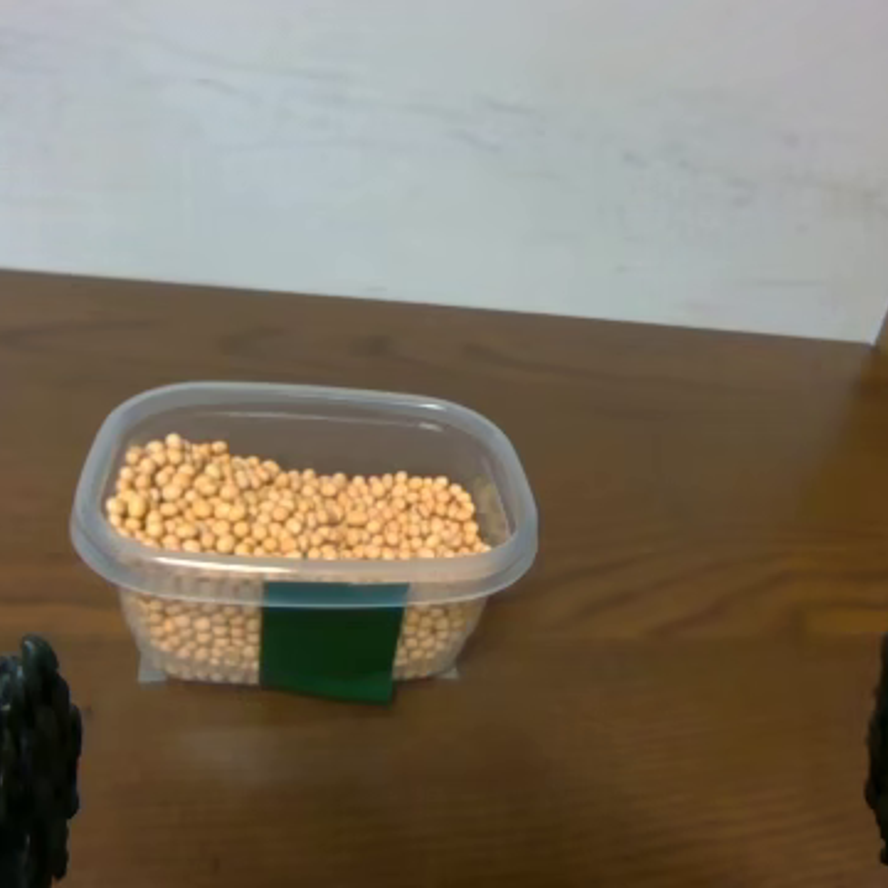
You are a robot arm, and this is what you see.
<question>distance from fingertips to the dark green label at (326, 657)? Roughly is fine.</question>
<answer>19 centimeters</answer>
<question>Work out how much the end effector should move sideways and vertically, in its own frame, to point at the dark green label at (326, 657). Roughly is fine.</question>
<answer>left: 5 centimeters / down: 11 centimeters</answer>
